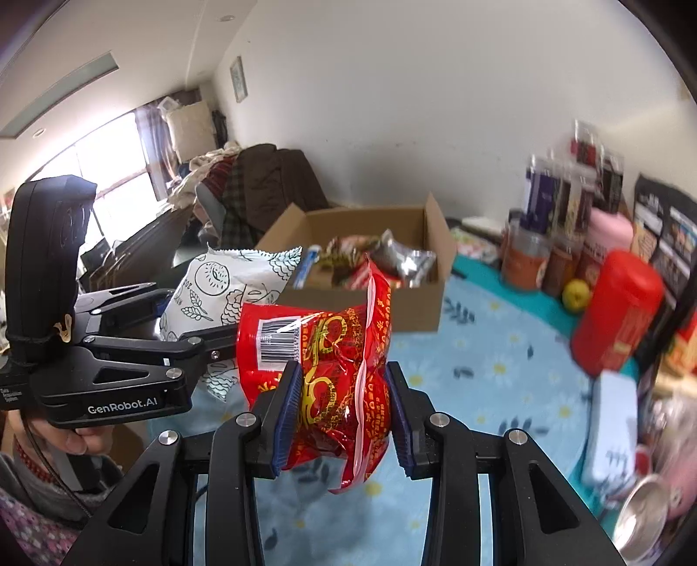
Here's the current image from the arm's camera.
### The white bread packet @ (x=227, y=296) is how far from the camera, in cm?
13.8 centimeters

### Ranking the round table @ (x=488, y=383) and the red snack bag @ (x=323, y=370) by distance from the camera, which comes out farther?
the round table

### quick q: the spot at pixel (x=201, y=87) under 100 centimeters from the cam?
no

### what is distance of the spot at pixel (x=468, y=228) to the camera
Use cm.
57.9 centimeters

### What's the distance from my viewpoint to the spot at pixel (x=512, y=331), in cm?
32.1 centimeters

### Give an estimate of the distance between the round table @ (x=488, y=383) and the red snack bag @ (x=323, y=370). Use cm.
24.6 centimeters

